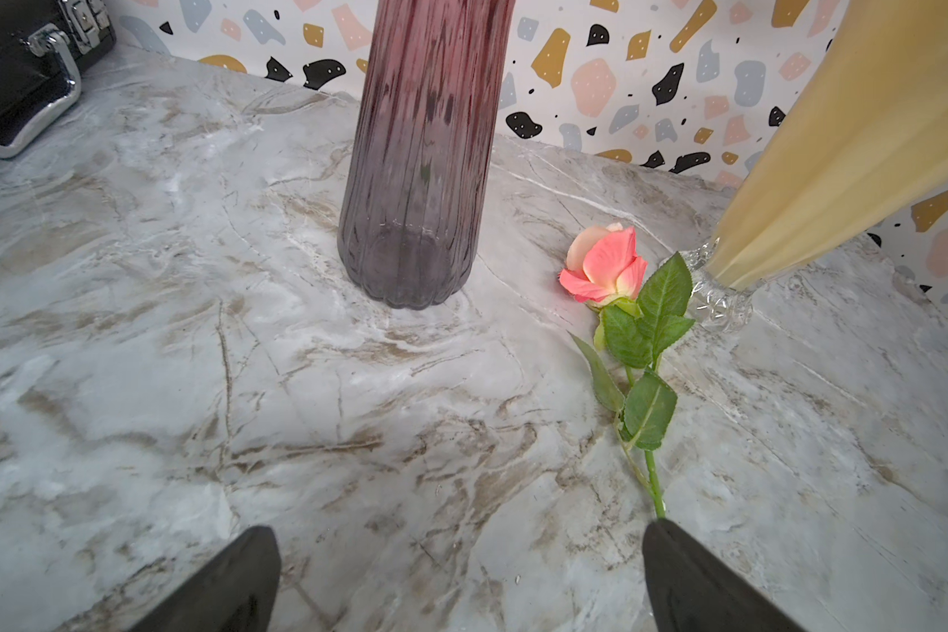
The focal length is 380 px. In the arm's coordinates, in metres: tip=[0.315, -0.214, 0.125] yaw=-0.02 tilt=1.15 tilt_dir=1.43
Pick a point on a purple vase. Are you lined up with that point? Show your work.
Purple vase: pixel (429, 104)
Spot straight below the gripper: (399, 591)
Gap right in the image ~ -0.018 m (measured in the arm's xy plane; from this camera angle, the point appears right of the landing spot)
Gap up in the image ~ 0.182 m
Image right, in the arm's axes = (cos(yaw), sin(yaw)) = (cos(-0.02), sin(-0.02)) = (1.000, -0.020)
Image up, in the arm's axes = (-sin(yaw), cos(yaw)) = (0.020, 1.000)
Move = gap right * image right + gap up * image up = -0.018 * (1.000, -0.020) + 0.182 * (0.020, 1.000) = (-0.014, 0.182) m
Goal = tip + move = (0.315, -0.214) + (-0.014, 0.182) = (0.301, -0.032) m
Length of the move = sqrt((-0.014)**2 + 0.182**2) = 0.183 m
Lined up (within 0.02 m)? 0.183 >= 0.02, so no
